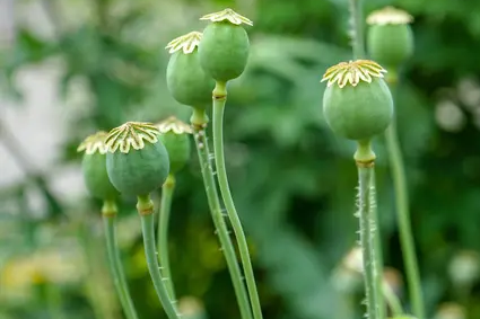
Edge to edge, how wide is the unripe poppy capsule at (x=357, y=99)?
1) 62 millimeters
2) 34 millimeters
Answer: 2)
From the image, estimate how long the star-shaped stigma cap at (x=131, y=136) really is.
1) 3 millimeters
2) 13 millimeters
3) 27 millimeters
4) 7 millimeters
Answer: 3)
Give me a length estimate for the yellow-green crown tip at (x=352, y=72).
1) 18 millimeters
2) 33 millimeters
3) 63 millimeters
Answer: 2)
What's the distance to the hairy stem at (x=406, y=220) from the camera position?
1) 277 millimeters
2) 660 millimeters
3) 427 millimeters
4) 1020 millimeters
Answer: 4)
